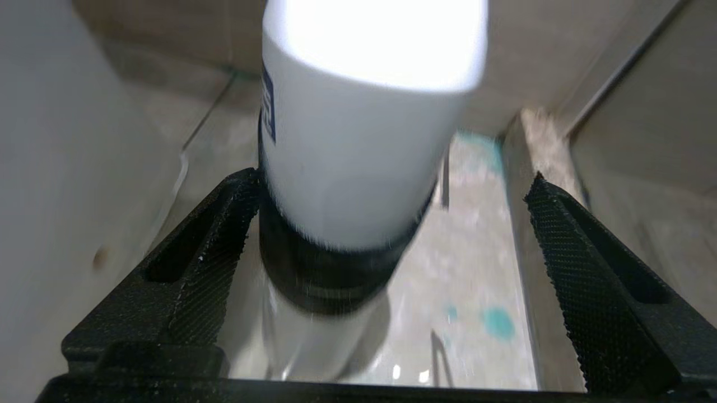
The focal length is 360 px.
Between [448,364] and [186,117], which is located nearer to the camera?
[448,364]

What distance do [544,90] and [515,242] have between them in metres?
0.167

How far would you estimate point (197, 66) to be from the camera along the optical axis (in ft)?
1.312

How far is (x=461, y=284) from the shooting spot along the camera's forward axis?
0.312 metres

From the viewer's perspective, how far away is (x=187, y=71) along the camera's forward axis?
1.286 ft

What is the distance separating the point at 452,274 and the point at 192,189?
23.4cm

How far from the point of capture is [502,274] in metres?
0.330

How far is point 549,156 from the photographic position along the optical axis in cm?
36.9

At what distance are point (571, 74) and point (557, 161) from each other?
0.090 meters

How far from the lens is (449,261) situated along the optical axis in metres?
0.326

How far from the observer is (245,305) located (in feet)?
0.851

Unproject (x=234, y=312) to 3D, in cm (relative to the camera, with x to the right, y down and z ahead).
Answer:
(-8.7, 7.7, 25.4)

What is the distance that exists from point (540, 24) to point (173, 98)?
0.361m

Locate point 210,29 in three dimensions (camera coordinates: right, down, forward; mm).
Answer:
(-155, -180, 378)

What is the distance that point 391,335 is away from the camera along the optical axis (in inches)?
10.56
